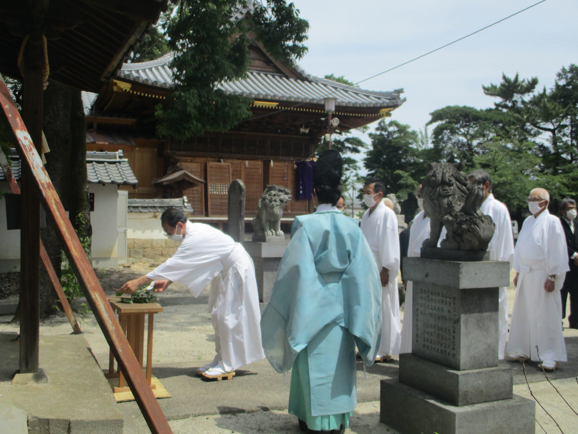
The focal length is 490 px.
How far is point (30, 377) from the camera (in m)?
2.908
